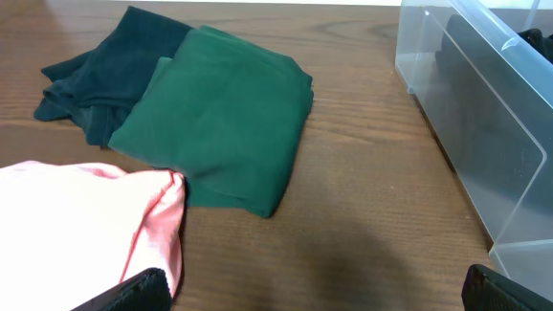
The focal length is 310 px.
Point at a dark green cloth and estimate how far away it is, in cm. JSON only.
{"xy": [213, 124], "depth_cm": 23.8}
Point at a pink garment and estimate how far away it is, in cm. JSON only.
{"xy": [90, 215], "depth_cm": 20.1}
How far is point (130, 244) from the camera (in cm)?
19.0
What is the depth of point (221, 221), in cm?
25.3
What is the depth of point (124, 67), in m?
0.339
